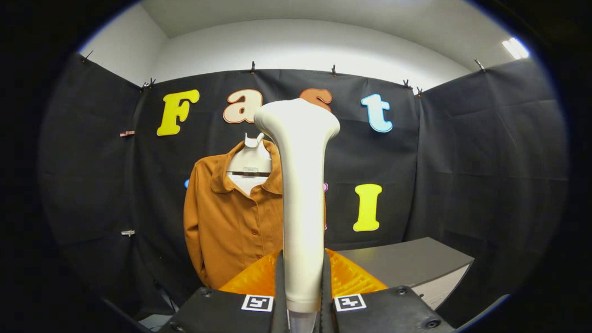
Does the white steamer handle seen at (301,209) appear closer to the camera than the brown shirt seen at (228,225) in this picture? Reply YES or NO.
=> YES
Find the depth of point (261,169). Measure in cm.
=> Approximately 52.3 centimeters
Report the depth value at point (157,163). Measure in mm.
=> Approximately 829 millimeters
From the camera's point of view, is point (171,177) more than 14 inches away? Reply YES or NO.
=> YES
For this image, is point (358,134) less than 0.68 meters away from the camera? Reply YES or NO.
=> NO
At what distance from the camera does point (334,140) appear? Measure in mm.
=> Approximately 945 millimeters
